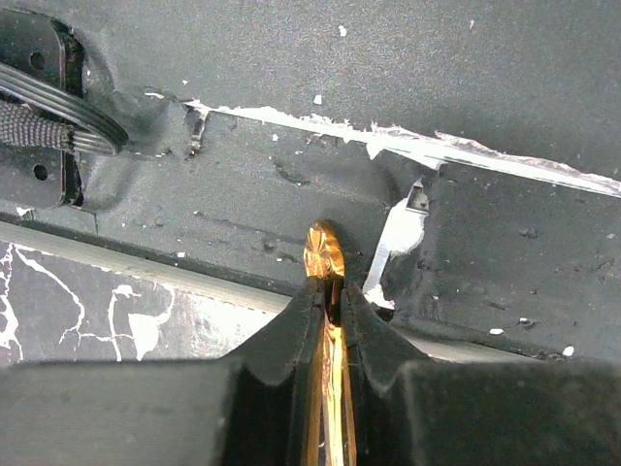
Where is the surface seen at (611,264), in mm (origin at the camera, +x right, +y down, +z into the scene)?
(104, 11, 136)

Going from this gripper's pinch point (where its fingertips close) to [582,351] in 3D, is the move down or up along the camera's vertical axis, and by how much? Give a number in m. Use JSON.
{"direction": "down", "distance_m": 0.025}

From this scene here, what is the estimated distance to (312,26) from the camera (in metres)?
0.135

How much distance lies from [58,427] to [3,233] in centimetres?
19.5

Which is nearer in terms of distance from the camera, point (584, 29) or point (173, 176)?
point (584, 29)

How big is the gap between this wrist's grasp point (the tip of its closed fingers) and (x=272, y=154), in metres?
0.052

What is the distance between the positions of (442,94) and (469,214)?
4.1 cm

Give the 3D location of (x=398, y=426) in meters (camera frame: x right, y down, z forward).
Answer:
(0.008, 0.017, 0.036)

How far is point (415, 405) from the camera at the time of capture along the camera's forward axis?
3.1cm

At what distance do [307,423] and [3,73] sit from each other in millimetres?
148

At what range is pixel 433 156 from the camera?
0.455 feet

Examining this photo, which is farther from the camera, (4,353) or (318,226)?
(4,353)

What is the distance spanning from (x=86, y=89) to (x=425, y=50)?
0.401ft

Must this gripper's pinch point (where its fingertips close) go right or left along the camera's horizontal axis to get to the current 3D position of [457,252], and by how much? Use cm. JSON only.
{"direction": "right", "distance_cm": 4.5}

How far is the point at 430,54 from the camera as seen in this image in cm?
12.9

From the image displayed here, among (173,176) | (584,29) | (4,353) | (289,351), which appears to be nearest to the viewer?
(289,351)

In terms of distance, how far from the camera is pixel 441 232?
0.482 ft

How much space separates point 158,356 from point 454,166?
14.6 cm

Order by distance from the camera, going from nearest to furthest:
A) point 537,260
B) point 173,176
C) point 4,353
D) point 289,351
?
1. point 289,351
2. point 537,260
3. point 173,176
4. point 4,353

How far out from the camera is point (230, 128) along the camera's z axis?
6.07 inches

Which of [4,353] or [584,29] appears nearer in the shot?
[584,29]

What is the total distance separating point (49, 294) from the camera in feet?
0.625

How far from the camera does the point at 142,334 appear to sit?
185 millimetres

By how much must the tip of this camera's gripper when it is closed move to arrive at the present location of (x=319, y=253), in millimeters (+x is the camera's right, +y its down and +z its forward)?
(-5, -12, 1)

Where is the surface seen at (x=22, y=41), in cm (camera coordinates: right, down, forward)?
(-10.1, -6.8, 15.5)

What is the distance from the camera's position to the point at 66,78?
0.510ft

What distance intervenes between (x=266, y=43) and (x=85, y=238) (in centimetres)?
11.1
